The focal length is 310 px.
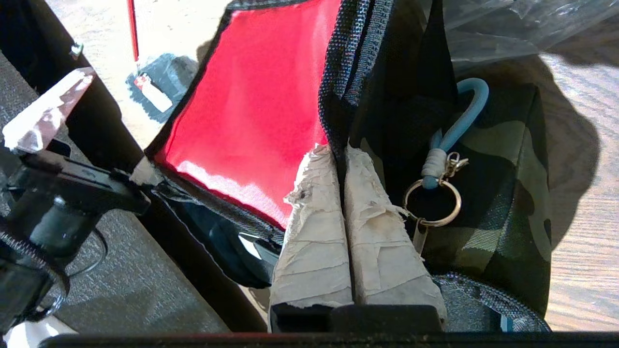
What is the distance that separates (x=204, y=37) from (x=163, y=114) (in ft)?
0.672

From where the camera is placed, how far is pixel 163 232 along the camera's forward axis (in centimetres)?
77.3

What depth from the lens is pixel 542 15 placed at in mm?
221

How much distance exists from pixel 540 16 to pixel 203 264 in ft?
2.868

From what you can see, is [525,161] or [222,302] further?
[222,302]

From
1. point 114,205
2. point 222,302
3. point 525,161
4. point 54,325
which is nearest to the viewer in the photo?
point 525,161

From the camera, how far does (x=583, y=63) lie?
0.222m

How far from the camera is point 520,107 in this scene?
0.682 ft

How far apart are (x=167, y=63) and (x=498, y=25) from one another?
408 millimetres

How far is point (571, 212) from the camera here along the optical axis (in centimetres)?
28.4

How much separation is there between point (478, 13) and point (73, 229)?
36.3 centimetres

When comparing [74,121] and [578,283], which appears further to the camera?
[74,121]

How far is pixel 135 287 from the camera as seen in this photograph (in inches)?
27.42

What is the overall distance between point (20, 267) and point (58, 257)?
26mm

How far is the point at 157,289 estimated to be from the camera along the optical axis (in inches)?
29.05

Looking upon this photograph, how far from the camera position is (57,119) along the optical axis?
19.5cm

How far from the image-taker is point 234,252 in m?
0.365

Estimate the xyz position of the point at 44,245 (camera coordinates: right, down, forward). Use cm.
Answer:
(-20.5, 5.5, 23.6)

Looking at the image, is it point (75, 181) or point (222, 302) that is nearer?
point (75, 181)

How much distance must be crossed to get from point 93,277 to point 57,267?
474 mm

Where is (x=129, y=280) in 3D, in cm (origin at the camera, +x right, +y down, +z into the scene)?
(-40.3, 23.6, 68.6)

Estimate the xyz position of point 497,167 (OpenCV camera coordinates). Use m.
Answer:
(0.114, -0.004, 0.188)

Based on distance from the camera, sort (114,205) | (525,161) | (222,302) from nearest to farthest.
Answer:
(525,161), (114,205), (222,302)
